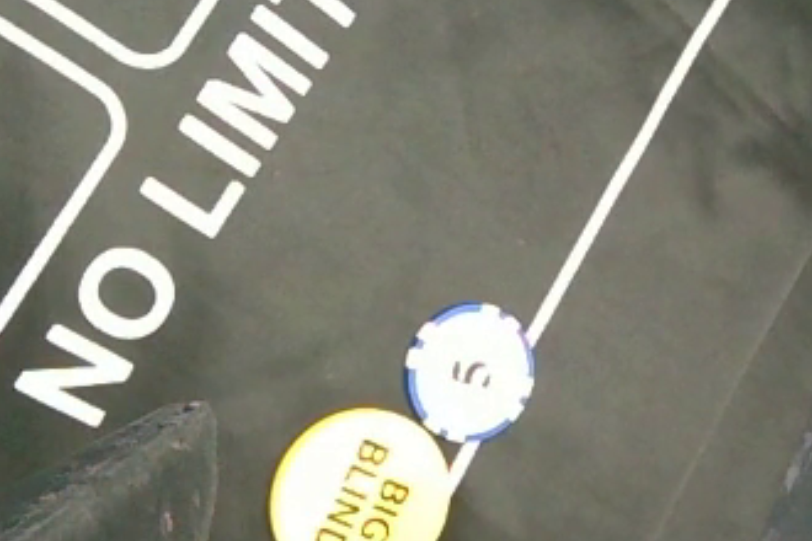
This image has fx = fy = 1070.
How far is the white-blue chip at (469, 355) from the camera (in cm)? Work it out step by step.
Actual span ≈ 3.9 cm
Edge pixels: (469, 306), (469, 441)
Span in pixels = 441 - 306 = 135 px
Depth = focal length · actual span / span in pixels = 1070 · 3.9 / 135 = 30.9 cm
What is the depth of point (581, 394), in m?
0.327
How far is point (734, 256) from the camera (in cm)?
35.1
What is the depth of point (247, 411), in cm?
27.6
